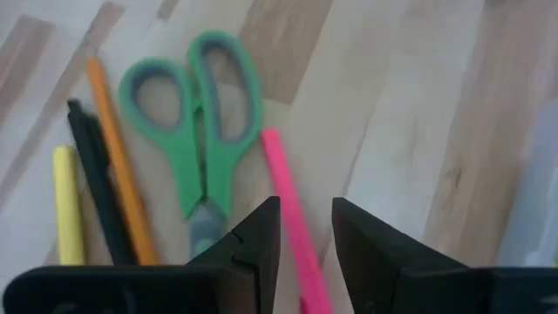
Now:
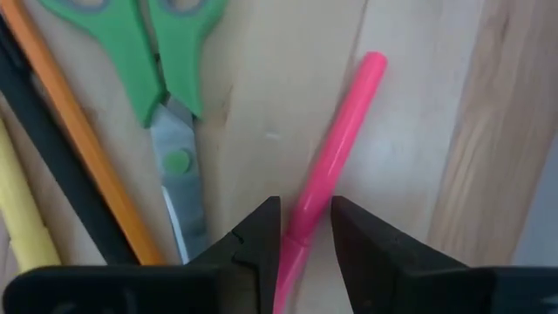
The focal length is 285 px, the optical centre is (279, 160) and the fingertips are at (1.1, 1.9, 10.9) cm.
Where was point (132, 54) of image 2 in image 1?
[187, 164]
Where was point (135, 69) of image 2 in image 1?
[187, 175]
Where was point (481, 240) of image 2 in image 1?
out of view
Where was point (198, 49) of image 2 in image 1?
[235, 167]
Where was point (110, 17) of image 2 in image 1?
[176, 138]
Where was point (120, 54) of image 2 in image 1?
[178, 163]
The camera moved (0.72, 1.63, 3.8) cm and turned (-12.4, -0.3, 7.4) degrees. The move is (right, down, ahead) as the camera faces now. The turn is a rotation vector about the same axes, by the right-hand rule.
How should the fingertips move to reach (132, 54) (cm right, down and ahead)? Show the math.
Same point in image 1: (187, 164)
Lens distortion: small
Corrected for the turn = (187, 164) rotated by (12.4, 0.3, -7.4) degrees = (184, 114)
Disparity in y = 114 − 54 = 60 px
Pixels from centre = 114 − 160 = -46 px
Depth = (focal length × move down − pixels from centre × move ahead) / disparity = (285 × 1.63 − (-46) × 3.8) / 60 = (464.55 − (-174.8)) / 60 = 639.35 / 60 = 10.7 cm
Right of the camera = (x − centre x) × depth / focal length = (132 − 279) × 10.7 / 285 = -5.5 cm
Down from the camera = (y − centre y) × depth / focal length = (54 − 160) × 10.7 / 285 = -4.0 cm
Offset = (right, down, depth) − fingertips = (-5.5, -4.0, 10.7) − (1.1, 1.9, 10.9) = (-6.6, -5.9, -0.2) cm
Between the fingers? no
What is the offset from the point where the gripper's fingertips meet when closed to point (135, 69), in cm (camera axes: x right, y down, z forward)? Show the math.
Same point in image 1: (187, 175)
Lens distortion: small
Corrected for the turn = (187, 175) rotated by (12.4, 0.3, -7.4) degrees = (187, 125)
Disparity in y = 125 − 69 = 56 px
Pixels from centre = 125 − 160 = -35 px
Depth = (focal length × move down − pixels from centre × move ahead) / disparity = (285 × 1.63 − (-35) × 3.8) / 56 = (464.55 − (-133)) / 56 = 597.55 / 56 = 10.7 cm
Right of the camera = (x − centre x) × depth / focal length = (135 − 279) × 10.7 / 285 = -5.4 cm
Down from the camera = (y − centre y) × depth / focal length = (69 − 160) × 10.7 / 285 = -3.4 cm
Offset = (right, down, depth) − fingertips = (-5.4, -3.4, 10.7) − (1.1, 1.9, 10.9) = (-6.5, -5.3, -0.2) cm
Between the fingers? no
